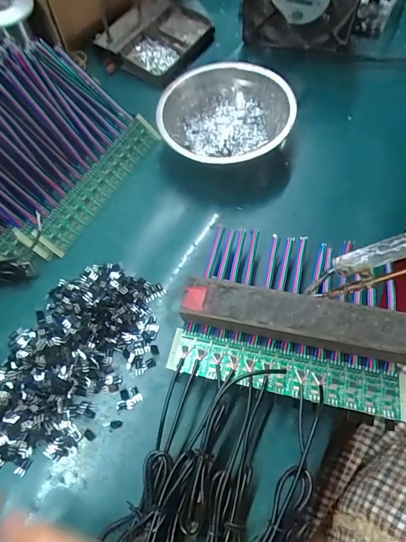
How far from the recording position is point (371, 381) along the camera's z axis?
262mm

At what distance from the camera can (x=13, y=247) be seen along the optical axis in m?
0.328

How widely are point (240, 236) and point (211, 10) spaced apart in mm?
378

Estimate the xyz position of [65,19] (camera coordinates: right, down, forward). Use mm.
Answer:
(-154, -279, 429)

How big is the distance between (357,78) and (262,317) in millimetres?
314

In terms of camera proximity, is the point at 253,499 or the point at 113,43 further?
the point at 113,43

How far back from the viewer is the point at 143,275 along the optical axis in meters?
0.325

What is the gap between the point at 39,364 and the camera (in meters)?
0.286

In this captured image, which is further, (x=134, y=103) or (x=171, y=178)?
(x=134, y=103)

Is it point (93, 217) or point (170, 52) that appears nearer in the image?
point (93, 217)

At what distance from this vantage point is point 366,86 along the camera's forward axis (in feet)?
1.399

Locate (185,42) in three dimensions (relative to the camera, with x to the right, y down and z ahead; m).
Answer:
(-0.021, -0.262, 0.447)

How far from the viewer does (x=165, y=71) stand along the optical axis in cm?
43.4

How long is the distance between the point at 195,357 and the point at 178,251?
0.340ft

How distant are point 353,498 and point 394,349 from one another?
0.144 metres

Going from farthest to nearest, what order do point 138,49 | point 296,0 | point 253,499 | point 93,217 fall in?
point 138,49, point 296,0, point 93,217, point 253,499

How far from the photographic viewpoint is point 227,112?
0.394 metres

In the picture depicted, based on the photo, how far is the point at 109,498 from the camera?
25.0 cm

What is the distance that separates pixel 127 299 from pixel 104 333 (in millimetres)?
32

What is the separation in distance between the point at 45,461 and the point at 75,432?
27 millimetres

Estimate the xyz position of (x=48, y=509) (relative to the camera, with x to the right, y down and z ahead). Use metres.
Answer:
(-0.105, 0.161, 0.245)

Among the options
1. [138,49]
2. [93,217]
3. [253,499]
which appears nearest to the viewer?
[253,499]

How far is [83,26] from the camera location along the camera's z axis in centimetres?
42.9
